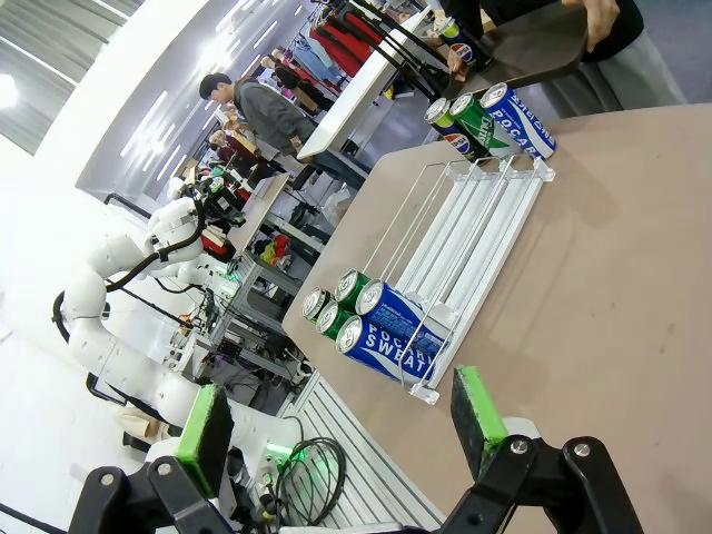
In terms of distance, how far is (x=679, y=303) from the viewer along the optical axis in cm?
30.0

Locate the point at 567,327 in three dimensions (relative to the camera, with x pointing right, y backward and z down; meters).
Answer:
(0.234, -0.404, 0.057)

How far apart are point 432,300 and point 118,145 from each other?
433.4 centimetres

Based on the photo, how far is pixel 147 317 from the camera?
256.0 cm

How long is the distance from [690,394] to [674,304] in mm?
93

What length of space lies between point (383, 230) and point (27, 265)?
370.9 cm

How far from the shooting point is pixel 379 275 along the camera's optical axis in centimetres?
81.4

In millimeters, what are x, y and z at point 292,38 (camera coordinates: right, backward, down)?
(-795, -4341, -2919)

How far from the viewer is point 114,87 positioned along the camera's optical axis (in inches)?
124.69

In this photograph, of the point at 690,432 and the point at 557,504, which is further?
the point at 690,432

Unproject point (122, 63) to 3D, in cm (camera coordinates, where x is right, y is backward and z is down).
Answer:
(-230.6, -313.0, -209.1)

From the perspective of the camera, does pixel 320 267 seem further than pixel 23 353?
No

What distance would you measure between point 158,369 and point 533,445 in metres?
0.95

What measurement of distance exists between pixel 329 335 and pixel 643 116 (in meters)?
0.55

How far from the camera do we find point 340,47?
342.0 cm

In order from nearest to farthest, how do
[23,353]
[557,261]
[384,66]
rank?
[557,261] → [384,66] → [23,353]

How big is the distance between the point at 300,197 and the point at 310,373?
2.24 metres

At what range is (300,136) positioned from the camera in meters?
2.65

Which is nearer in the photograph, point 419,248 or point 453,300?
point 453,300

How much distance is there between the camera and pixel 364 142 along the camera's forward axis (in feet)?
15.58

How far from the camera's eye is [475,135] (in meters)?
0.62

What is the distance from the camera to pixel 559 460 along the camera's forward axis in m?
0.10

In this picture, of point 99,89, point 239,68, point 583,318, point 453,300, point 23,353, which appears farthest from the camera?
point 239,68
